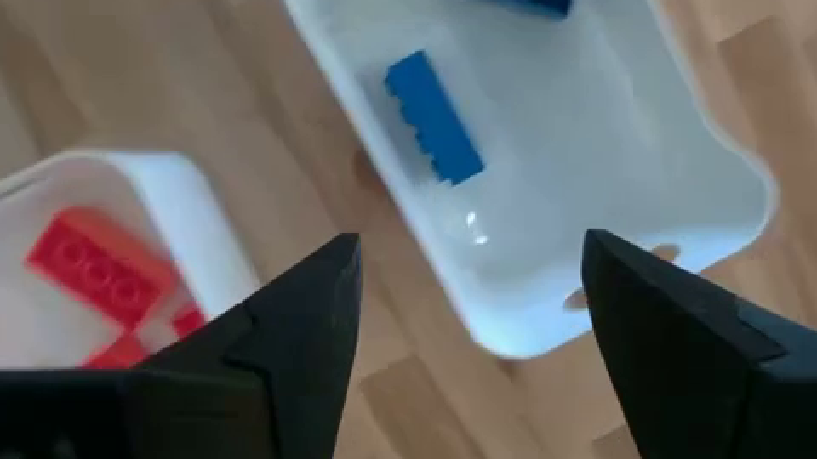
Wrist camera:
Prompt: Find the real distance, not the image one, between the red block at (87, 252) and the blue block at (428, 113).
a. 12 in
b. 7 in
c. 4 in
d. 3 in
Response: b

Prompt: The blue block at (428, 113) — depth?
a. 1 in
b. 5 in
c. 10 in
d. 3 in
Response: c

